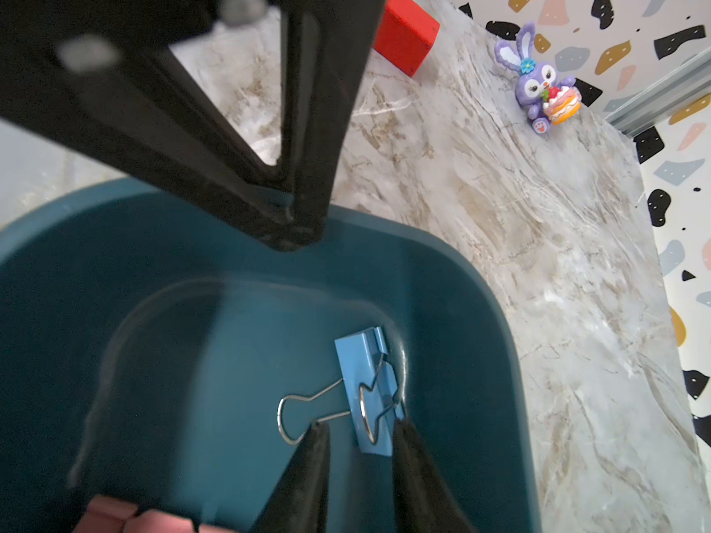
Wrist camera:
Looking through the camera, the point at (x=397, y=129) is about 0.22m away.
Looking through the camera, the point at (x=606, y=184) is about 0.33m away.
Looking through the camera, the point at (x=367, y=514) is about 0.14m away.
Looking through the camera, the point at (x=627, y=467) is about 0.22m away.
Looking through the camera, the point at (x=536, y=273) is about 0.24m away.
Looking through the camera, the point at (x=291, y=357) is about 0.14m away.
